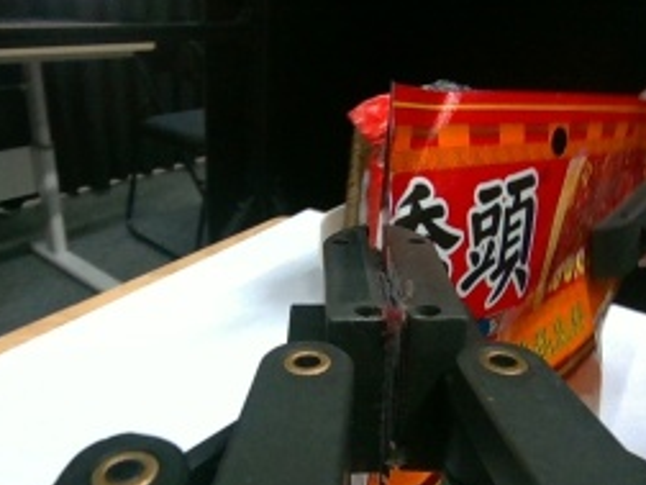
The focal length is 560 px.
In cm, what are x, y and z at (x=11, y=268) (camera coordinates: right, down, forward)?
(-103.5, 8.6, 183.4)

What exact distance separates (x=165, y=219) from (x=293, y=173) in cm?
77.7

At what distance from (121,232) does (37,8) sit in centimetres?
85.4

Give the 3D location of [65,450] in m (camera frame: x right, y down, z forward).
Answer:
(-0.167, 0.135, 0.355)

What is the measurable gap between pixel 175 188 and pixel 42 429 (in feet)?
7.675

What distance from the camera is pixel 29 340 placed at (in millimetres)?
467

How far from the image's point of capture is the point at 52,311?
162.5cm

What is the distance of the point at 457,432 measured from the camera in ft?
0.242

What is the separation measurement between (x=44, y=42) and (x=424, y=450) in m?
1.280

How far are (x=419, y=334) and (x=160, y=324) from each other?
452mm

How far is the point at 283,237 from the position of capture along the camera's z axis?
68.9cm

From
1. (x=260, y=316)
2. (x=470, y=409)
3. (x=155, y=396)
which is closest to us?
(x=470, y=409)

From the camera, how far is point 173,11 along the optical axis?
2520 millimetres

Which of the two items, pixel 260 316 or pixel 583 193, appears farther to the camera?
pixel 260 316

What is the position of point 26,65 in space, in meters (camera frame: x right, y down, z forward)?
(-0.836, -0.499, 1.573)

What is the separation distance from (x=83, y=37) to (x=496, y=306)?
4.170ft

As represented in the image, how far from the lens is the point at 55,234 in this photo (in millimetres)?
1817

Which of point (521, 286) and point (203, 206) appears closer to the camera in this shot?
point (521, 286)

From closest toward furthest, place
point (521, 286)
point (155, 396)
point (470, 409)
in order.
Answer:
1. point (470, 409)
2. point (521, 286)
3. point (155, 396)

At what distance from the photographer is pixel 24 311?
5.304ft

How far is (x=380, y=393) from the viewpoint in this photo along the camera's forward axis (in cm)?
8.0

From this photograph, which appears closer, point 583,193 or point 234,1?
point 583,193

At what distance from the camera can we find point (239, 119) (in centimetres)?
165.0
